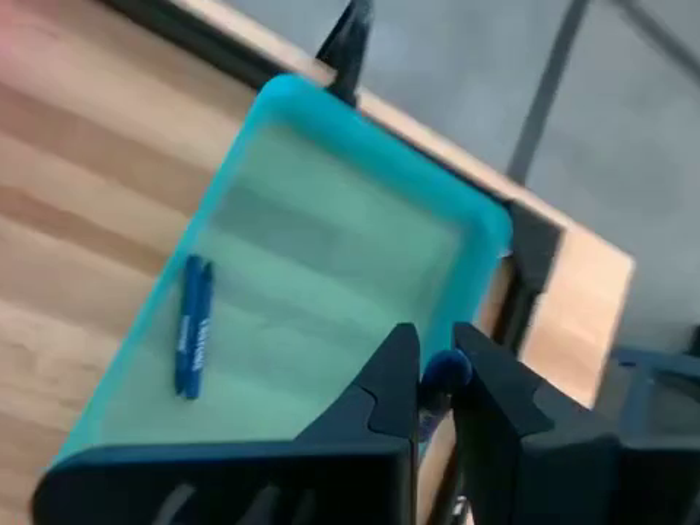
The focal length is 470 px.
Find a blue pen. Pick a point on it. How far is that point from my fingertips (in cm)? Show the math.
Where the fingertips would meet: at (440, 344), depth ≈ 10.9 cm
Blue pen: at (191, 267), depth ≈ 30.5 cm
Ahead = object depth − fingertip depth = 30.5 − 10.9 = 19.6 cm
Right of the fingertips ≈ -14.2 cm
Down from the fingertips ≈ -1.6 cm
Total distance = √(ahead² + right² + down²) = √(19.6² + (-14.2)² + (-1.6)²) = 24.3 cm
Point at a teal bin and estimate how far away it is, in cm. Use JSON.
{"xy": [350, 239], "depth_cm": 35.6}
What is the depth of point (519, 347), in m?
0.395
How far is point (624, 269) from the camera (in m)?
0.478
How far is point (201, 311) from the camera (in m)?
0.306
